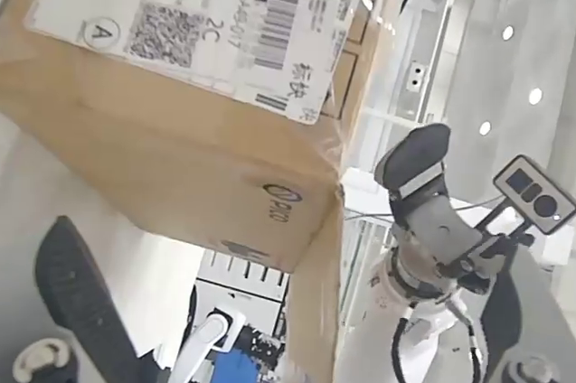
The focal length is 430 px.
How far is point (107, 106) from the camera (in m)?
0.17
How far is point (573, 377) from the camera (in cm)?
8.4
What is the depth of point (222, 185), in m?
0.21
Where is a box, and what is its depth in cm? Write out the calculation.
Position in the image: (212, 170)
Edge pixels: (3, 4), (363, 90)
Span in the image = sqrt((363 - 3)**2 + (90 - 4)**2) = 370 px
Real span ~ 15.6 cm
Distance from the camera = focal length * real span / span in the image = 430 * 15.6 / 370 = 18.1 cm
